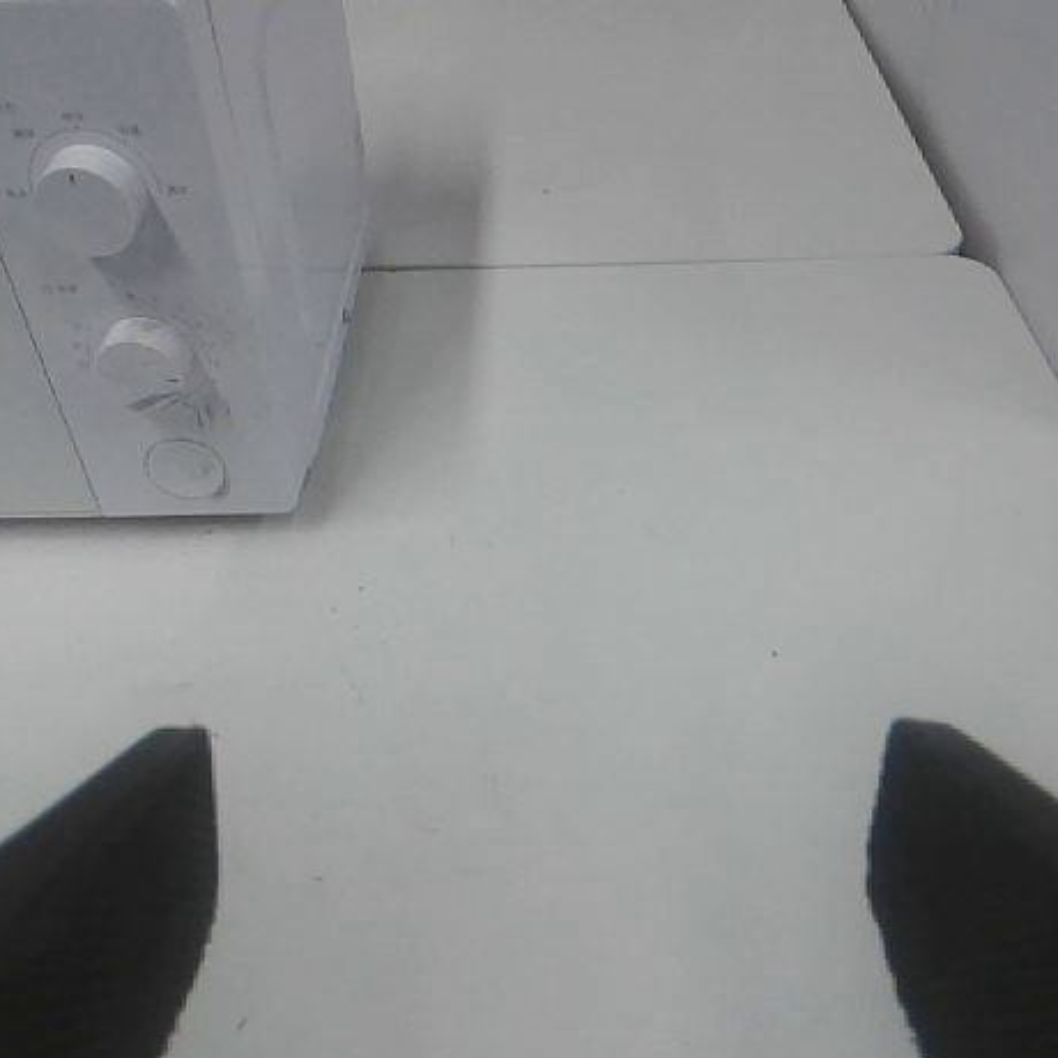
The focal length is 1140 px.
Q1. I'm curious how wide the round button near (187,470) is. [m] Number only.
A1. 0.034

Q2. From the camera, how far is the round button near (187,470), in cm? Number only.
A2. 52.6

